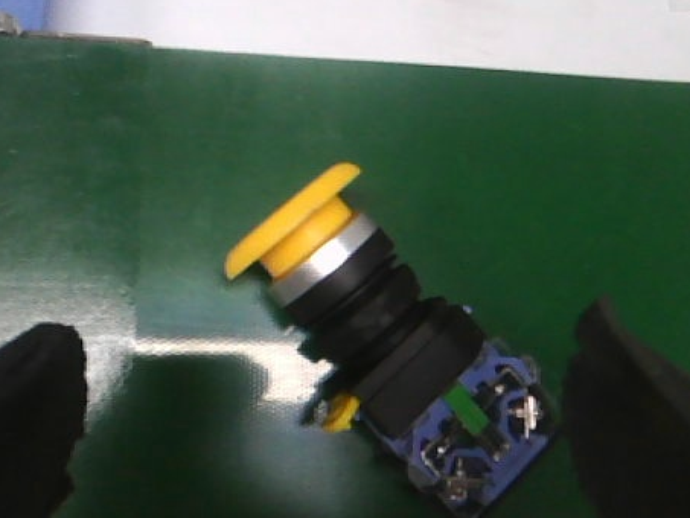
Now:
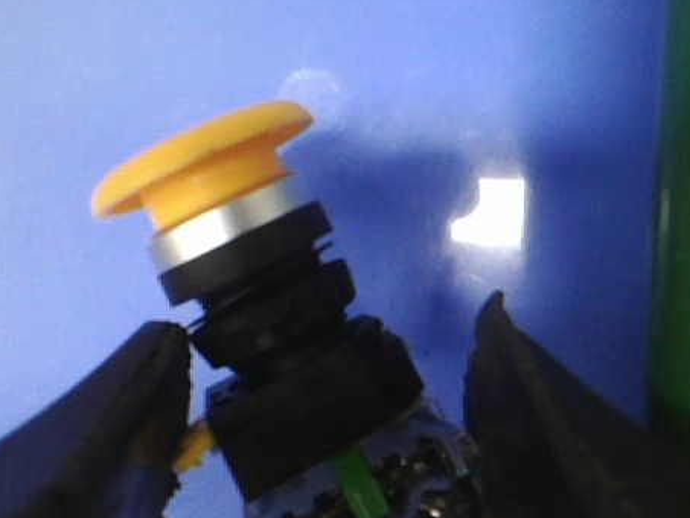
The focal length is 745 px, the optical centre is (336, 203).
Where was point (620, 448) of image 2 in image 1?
on the gripper
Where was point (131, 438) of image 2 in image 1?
on the gripper
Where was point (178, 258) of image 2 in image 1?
moved
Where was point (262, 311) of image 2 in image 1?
moved
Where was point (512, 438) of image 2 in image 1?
on the gripper
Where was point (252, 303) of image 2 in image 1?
moved
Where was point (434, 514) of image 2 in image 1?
moved
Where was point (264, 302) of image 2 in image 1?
moved
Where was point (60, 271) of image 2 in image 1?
out of view
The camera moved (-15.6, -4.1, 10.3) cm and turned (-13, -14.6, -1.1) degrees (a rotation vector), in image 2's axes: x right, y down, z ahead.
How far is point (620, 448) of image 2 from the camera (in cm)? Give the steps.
Match in image 1: it moves with the camera, so can't triangulate
Depth ≈ 8.1 cm
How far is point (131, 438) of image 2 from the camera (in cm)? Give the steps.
Match in image 1: it moves with the camera, so can't triangulate
Depth ≈ 9.2 cm
